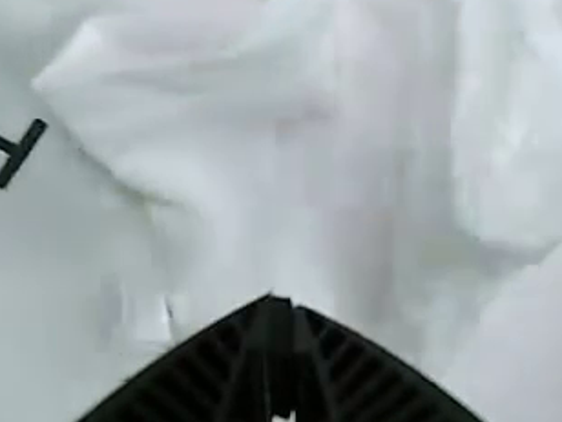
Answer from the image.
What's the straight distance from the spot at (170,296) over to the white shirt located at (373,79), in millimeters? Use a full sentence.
The spot at (170,296) and the white shirt located at (373,79) sit about 70 mm from each other.
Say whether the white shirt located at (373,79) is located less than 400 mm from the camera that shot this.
Yes
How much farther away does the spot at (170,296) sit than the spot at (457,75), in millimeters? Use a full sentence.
Depth-wise, the spot at (170,296) exceeds the spot at (457,75) by 27 mm.
